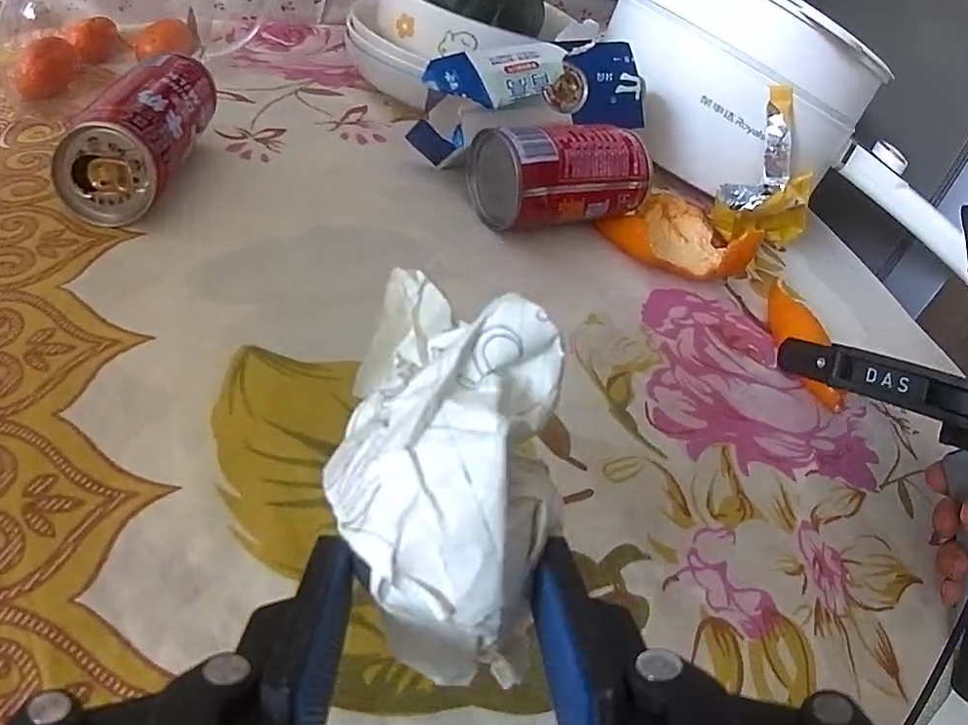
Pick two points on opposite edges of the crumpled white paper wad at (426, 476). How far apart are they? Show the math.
Real size ≈ 4.8 cm
Endpoints: (332, 452), (559, 510)
Apparent size = sqrt((559 - 332)^2 + (510 - 452)^2) = 234 px
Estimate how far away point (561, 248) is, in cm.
29.1
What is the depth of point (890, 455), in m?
0.268
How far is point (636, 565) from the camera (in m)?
0.180
